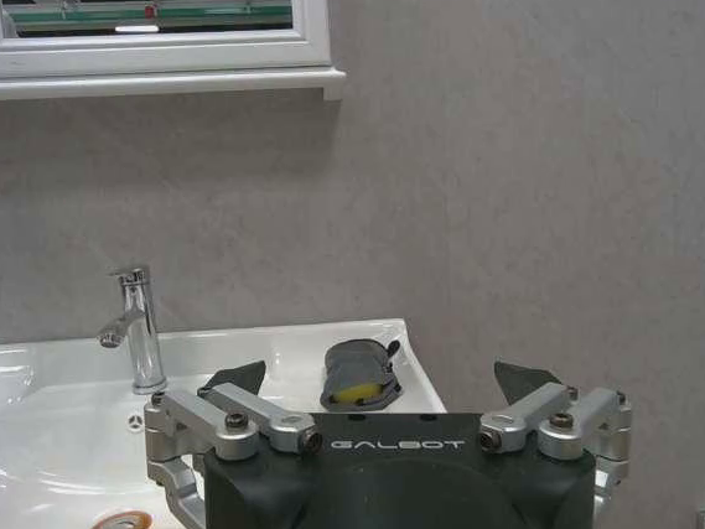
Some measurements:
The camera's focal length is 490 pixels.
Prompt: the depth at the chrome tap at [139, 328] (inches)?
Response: 27.9 in

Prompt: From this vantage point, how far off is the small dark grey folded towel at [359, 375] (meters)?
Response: 0.632 m

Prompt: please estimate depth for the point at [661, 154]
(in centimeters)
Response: 82.2 cm

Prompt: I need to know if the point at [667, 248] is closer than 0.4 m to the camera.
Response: no

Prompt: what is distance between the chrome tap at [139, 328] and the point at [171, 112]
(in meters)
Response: 0.341 m

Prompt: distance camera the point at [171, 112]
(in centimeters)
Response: 76.2 cm

